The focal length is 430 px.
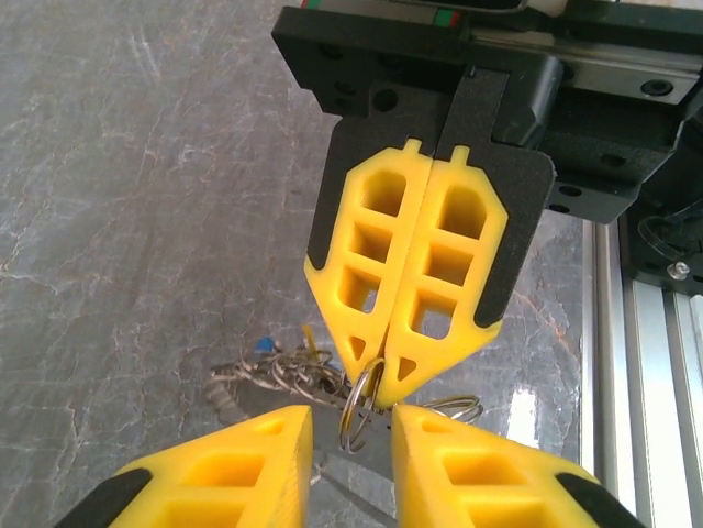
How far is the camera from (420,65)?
10.4 cm

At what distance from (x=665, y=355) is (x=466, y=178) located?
28.2 cm

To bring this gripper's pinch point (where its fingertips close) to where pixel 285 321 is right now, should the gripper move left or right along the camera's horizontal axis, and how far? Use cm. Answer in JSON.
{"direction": "left", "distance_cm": 4.1}

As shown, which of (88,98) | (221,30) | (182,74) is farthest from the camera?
(221,30)

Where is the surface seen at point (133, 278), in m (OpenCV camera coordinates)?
(-0.144, 0.009, 0.292)

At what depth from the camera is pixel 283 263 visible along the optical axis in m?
0.309

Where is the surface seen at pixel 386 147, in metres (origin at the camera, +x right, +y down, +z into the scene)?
(0.010, -0.028, 0.105)

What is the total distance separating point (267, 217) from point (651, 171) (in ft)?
0.852

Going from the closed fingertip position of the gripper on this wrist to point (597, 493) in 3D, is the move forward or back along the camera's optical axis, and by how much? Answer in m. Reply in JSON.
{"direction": "back", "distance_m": 0.035}

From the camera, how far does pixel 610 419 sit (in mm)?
264

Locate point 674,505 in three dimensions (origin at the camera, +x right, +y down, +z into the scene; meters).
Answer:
(0.183, 0.133, 0.239)

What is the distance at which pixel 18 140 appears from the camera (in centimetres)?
35.7

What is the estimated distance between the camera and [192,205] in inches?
13.08

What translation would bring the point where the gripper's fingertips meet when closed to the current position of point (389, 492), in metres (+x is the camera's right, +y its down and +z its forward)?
(0.022, 0.087, 0.137)

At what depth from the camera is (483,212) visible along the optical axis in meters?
0.099

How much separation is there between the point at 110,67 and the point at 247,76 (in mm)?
135

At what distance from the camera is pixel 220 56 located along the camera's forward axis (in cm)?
44.9

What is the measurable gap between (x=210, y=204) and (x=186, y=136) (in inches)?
3.28

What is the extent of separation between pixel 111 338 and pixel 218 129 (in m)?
0.206

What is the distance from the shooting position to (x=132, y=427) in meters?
0.238

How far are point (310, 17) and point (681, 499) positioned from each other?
306 millimetres

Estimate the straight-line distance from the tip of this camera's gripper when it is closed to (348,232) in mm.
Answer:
46

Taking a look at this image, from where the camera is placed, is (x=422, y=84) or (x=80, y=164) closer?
(x=422, y=84)

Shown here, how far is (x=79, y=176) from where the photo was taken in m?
0.340

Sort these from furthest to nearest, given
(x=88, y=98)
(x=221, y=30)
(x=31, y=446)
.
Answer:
(x=221, y=30)
(x=88, y=98)
(x=31, y=446)

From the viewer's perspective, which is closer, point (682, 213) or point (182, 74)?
point (682, 213)

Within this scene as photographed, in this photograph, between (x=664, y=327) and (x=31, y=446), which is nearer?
(x=31, y=446)
